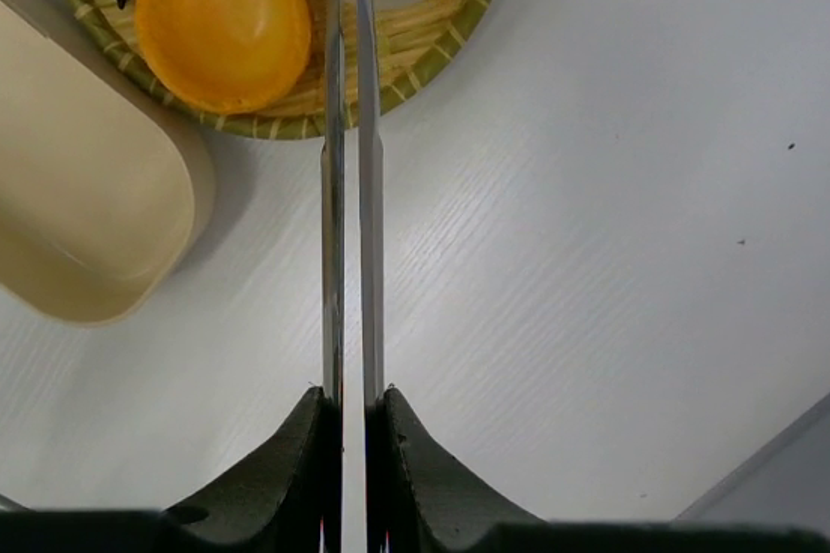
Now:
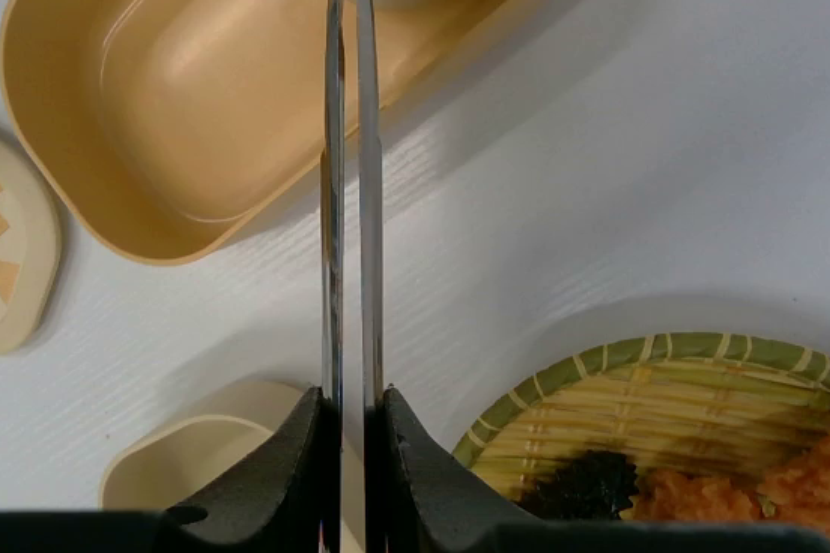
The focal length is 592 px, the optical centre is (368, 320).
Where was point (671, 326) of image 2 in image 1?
out of view
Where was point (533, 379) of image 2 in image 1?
out of view
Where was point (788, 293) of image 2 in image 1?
out of view
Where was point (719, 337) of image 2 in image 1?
out of view
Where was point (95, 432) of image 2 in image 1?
out of view
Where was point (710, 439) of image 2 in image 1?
out of view
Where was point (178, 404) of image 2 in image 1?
out of view
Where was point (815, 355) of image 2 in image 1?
out of view
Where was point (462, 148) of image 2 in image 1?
out of view
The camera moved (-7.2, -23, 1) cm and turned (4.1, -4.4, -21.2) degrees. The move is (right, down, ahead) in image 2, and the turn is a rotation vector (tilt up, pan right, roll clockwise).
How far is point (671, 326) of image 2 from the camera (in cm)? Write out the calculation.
Match in image 1: out of view, so can't triangulate
Depth ~ 20.3 cm
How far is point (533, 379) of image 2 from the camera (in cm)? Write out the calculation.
Match in image 1: out of view, so can't triangulate
Depth ~ 19.8 cm
